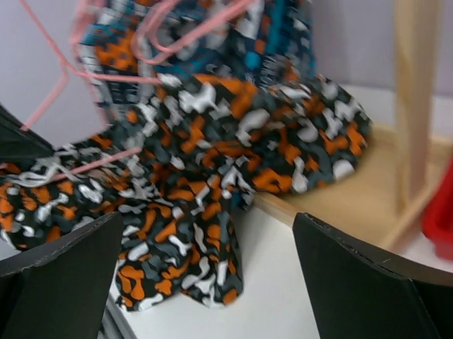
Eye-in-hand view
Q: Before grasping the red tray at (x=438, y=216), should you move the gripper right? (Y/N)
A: Y
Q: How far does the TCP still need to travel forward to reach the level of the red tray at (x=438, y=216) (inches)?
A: 4.5 in or so.
